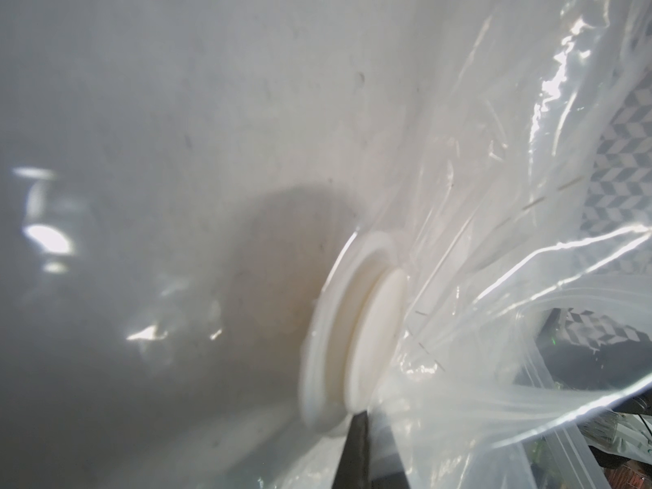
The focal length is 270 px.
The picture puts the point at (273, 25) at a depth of 1.9 in.
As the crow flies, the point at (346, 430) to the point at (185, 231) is 3.9 in.
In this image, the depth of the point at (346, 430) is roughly 4.3 in.
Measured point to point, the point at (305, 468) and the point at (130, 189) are 4.5 in apart.
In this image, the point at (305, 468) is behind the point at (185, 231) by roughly 2.3 in.
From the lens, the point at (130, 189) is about 1.7 in away.
